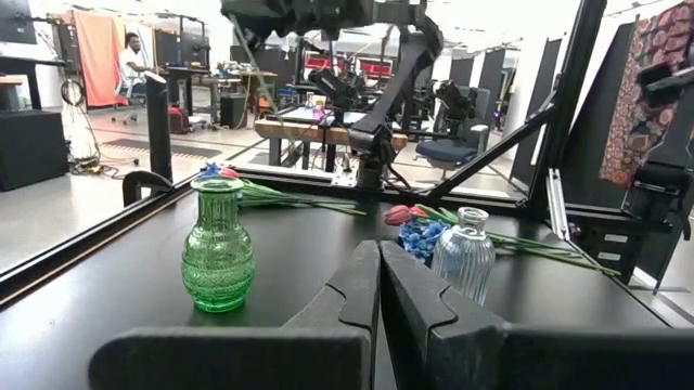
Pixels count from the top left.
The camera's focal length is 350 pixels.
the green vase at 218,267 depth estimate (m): 0.346
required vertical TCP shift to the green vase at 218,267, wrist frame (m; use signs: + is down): 0.127
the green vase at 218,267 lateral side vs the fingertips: left
